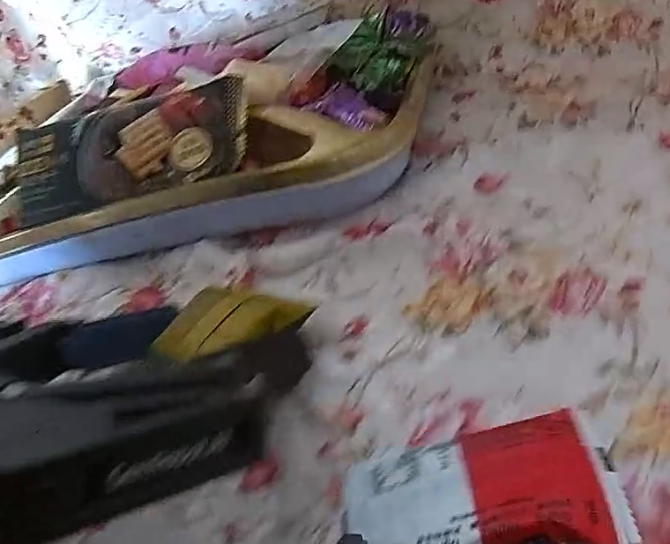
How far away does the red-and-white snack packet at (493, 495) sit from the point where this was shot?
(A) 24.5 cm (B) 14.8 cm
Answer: (B)
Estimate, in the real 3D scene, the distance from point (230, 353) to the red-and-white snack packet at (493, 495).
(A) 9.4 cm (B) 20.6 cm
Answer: (A)
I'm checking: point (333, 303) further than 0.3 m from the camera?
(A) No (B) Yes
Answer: (A)
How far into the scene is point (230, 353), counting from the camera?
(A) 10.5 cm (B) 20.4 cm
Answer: (B)
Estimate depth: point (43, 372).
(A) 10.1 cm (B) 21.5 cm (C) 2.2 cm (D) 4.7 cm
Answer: (B)
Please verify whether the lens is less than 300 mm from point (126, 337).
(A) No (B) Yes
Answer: (B)
